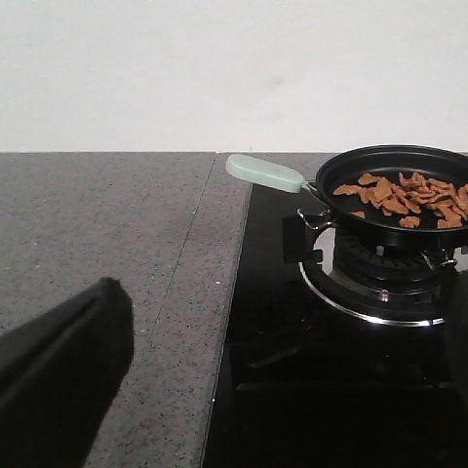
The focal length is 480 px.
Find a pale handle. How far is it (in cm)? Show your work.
Position in the image: (246, 168)
Endpoints: (226, 162), (304, 184)
Apparent span = √((304 − 226)² + (184 − 162)²) = 81 px
Physical span ≈ 6.5 cm
Depth = focal length × physical span ÷ apparent span = 480 × 6.5 ÷ 81 = 38.5 cm
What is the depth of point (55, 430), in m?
0.075
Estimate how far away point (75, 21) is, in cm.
60.0
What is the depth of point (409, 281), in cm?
40.3
